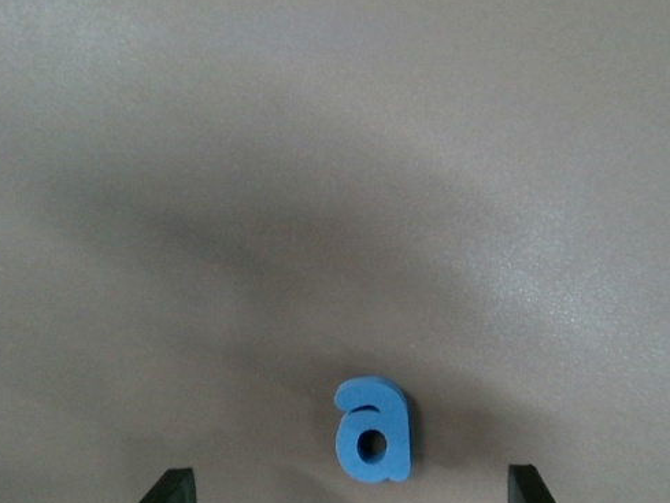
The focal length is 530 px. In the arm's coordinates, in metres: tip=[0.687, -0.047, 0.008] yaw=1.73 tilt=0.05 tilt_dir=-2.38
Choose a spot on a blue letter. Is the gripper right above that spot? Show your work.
Blue letter: pixel (371, 402)
Where the gripper would land: (354, 468)
Error right in the image ≈ 0.007 m
Error up in the image ≈ 0.022 m
Image right, in the arm's axes = (cos(yaw), sin(yaw)) = (cos(1.73), sin(1.73)) = (-0.159, 0.987)
Image up, in the arm's axes = (-sin(yaw), cos(yaw)) = (-0.987, -0.159)
Move = error right · image right + error up · image up = 0.007 · (-0.159, 0.987) + 0.022 · (-0.987, -0.159) = (-0.023, 0.003) m
Goal = tip + move = (0.687, -0.047) + (-0.023, 0.003) = (0.664, -0.044) m
Distance to move = √((-0.023)² + 0.003²) = 0.023 m
Lined up (within 0.02 m)? 0.023 ≥ 0.02, so no
